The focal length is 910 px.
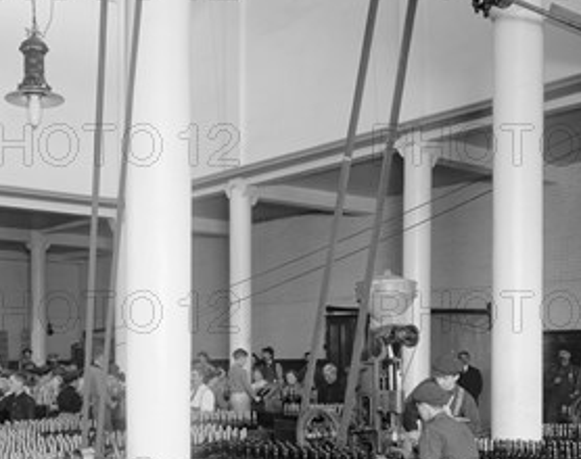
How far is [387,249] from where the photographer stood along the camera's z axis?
1874 centimetres

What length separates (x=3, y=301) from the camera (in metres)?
23.5

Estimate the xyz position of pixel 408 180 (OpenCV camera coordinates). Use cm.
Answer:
(171, -71, 1401)

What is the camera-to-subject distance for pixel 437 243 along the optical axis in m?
18.4

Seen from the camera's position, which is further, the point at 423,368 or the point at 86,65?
the point at 86,65

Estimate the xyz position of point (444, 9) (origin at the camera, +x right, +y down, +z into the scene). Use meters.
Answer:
(1.99, -2.92, 12.77)

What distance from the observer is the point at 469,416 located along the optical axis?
9.83 m

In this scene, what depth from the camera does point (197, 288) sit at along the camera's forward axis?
936 inches

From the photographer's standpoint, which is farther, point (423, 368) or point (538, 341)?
point (423, 368)

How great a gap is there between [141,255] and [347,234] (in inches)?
572

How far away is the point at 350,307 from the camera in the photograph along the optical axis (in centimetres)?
1895

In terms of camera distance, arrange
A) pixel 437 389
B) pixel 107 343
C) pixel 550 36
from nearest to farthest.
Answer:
pixel 107 343 < pixel 437 389 < pixel 550 36

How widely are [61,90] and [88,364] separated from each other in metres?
10.8

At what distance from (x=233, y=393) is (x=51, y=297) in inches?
494

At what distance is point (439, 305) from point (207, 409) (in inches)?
321

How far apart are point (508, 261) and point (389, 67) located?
6.31 meters

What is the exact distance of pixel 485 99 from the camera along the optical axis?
39.6ft

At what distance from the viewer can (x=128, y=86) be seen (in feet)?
18.2

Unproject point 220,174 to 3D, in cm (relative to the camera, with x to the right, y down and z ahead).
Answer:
(-125, -98, 1626)

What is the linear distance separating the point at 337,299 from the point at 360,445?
1147 cm

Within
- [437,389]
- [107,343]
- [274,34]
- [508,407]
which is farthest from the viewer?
[274,34]

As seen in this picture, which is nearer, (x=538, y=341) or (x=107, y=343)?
(x=107, y=343)

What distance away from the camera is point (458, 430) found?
6.51 m
